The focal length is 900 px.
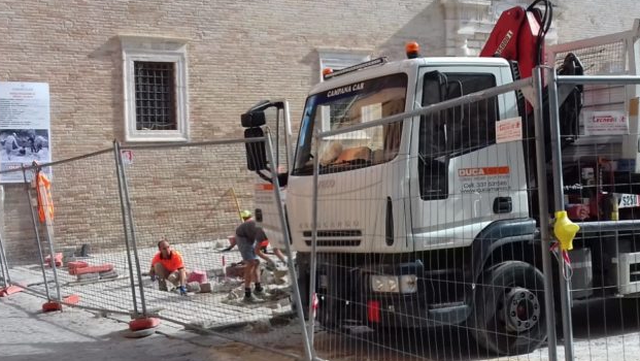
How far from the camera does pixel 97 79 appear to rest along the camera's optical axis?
59.6 ft

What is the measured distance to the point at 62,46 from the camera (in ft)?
58.5

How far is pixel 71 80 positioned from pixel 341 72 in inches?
412

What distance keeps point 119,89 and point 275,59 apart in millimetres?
3415

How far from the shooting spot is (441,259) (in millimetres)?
6839

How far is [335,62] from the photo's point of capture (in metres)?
20.4

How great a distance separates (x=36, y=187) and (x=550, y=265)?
969cm

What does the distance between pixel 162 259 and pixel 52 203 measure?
3924 millimetres

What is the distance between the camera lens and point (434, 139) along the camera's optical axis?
6942 mm

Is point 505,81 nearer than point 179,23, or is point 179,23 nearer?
point 505,81

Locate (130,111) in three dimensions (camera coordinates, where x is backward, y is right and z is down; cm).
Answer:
(-1840, -376, -137)

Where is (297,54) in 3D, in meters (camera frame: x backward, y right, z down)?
(-19.94, -0.49, -2.77)

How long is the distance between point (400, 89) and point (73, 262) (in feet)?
21.1

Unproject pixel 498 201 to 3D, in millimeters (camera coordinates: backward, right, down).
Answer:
(-6995, 1403, 166)

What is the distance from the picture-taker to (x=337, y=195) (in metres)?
7.56

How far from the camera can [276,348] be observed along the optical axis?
834 cm

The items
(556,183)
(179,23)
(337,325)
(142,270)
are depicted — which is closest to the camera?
(556,183)

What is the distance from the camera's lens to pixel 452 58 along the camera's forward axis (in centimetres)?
780

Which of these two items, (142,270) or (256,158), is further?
(142,270)

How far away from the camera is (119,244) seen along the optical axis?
34.8ft

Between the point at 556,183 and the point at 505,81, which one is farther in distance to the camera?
the point at 505,81

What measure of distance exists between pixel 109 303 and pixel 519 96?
7.19m

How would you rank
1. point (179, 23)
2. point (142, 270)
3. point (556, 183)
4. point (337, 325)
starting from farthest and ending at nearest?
1. point (179, 23)
2. point (142, 270)
3. point (337, 325)
4. point (556, 183)
